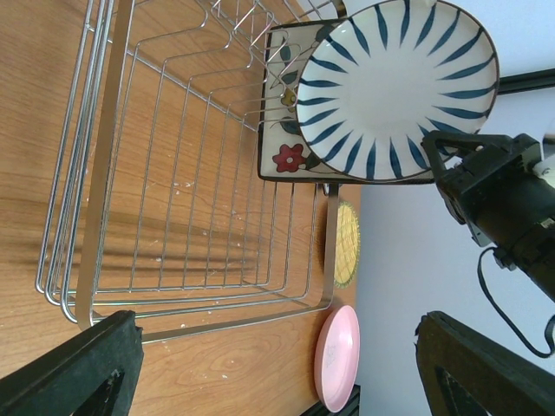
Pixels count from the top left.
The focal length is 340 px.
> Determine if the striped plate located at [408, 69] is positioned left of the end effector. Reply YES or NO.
NO
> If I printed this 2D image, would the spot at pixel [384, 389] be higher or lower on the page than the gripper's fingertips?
Lower
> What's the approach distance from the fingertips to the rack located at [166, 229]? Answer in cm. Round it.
23 cm
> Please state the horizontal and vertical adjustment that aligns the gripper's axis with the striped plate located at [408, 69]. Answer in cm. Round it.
Right: 14 cm, up: 6 cm
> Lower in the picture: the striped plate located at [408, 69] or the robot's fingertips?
The robot's fingertips
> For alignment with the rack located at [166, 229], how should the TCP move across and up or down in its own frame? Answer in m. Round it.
Left: 0.11 m, down: 0.09 m
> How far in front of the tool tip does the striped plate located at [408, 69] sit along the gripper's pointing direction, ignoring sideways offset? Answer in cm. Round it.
33 cm
